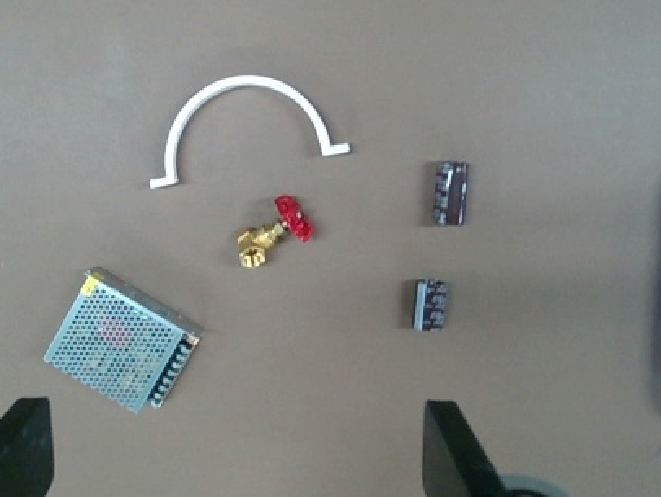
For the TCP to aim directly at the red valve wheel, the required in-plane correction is 2.4 cm right and 0.8 cm up.
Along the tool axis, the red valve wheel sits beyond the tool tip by 43.7 cm.
